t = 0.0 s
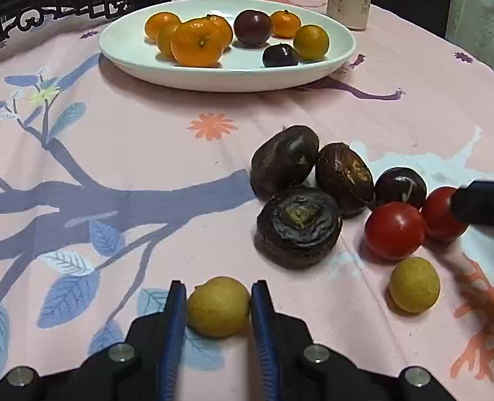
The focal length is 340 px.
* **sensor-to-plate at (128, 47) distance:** 0.31 m
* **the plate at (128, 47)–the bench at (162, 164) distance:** 0.19 m
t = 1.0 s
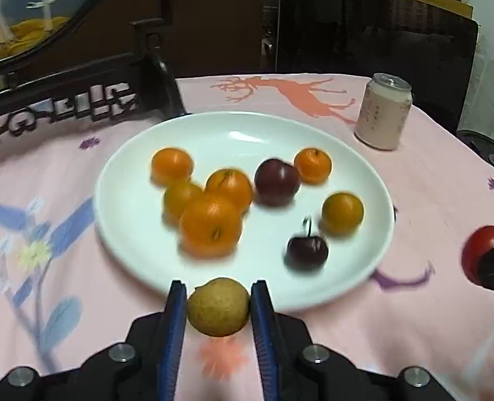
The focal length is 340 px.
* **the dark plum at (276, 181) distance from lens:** 0.29 m
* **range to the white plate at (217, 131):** 0.37 m
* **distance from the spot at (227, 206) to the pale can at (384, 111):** 0.27 m
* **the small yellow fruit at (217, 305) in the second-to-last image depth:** 0.12 m
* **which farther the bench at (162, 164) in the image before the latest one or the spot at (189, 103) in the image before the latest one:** the spot at (189, 103) in the image before the latest one
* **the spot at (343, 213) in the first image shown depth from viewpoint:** 0.18 m
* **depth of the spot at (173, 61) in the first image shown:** 0.30 m
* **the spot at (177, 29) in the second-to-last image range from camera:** 0.26 m
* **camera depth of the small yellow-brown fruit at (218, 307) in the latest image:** 0.12 m
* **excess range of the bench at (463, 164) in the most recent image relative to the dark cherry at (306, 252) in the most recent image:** 0.18 m
